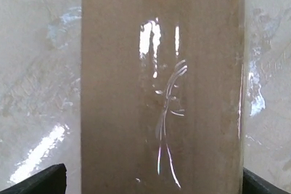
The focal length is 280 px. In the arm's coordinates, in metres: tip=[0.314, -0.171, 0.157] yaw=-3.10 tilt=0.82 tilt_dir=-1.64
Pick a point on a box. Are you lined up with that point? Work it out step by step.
Box: at (162, 130)
Going straight down, the gripper lands at: (147, 170)
Offset right in the picture: about 0.002 m
Offset up in the picture: about 0.023 m
Picture right, in the arm's axes = (cos(yaw), sin(yaw)) = (cos(-3.10), sin(-3.10)) = (-0.999, -0.042)
Picture up, in the arm's axes = (-sin(yaw), cos(yaw)) = (0.042, -0.999)
Move = offset right * picture right + offset up * picture up = 0.002 * (-0.999, -0.042) + 0.023 * (0.042, -0.999) = (-0.001, -0.023) m
New position = tip + move = (0.314, -0.171) + (-0.001, -0.023) = (0.313, -0.194) m
Distance to move = sqrt((-0.001)^2 + (-0.023)^2) = 0.023 m
Lined up (within 0.02 m)? 0.023 >= 0.02, so no
